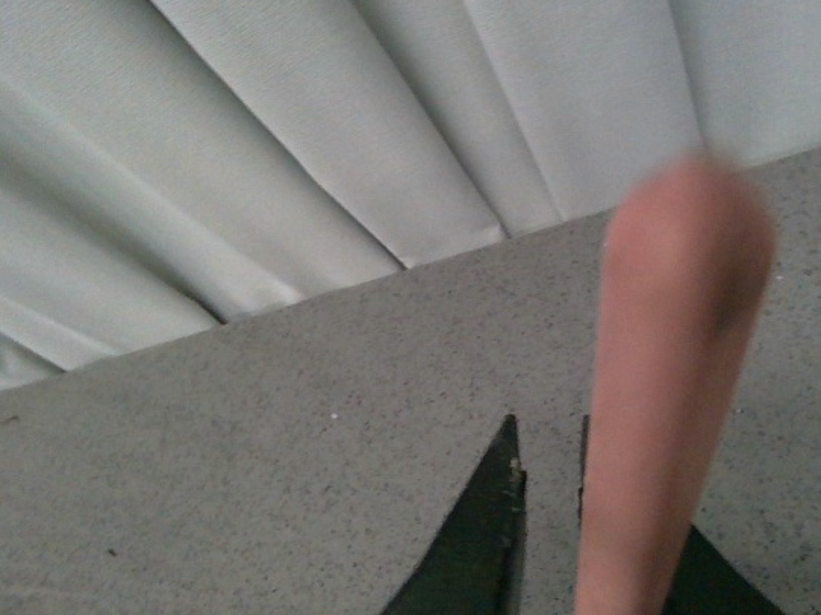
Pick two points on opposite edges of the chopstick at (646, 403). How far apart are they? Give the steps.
Actual span ≈ 1.0 cm
Endpoints: (593, 398), (727, 412)
Apparent span = √((727 - 593)² + (412 - 398)²) = 135 px
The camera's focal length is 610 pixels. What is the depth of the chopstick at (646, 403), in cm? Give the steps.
Depth = focal length · actual span / apparent span = 610 · 1.0 / 135 = 4.5 cm
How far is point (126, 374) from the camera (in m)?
0.529
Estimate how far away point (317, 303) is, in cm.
47.4
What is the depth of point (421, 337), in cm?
41.2
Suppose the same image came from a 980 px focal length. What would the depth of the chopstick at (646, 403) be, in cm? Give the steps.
Depth = focal length · actual span / apparent span = 980 · 1.0 / 135 = 7.3 cm
